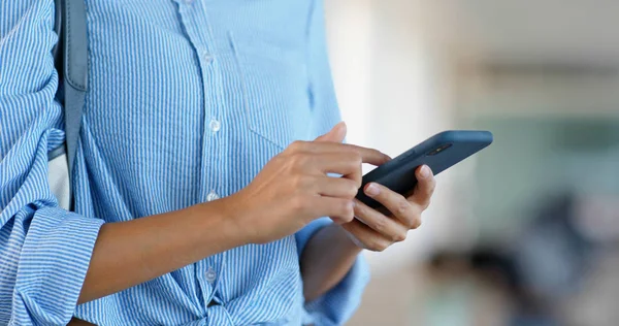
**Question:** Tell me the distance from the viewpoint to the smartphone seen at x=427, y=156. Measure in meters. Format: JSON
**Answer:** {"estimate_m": 1.168}

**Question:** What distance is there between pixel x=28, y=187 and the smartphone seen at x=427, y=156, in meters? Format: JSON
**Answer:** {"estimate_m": 0.378}

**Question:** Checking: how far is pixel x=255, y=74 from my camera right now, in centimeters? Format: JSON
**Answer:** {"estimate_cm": 132.8}

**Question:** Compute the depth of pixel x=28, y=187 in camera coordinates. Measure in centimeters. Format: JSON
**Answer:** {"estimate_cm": 113.2}

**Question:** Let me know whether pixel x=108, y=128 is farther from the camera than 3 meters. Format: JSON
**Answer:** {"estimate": false}

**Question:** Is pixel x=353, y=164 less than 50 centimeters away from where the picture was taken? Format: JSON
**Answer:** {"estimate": false}

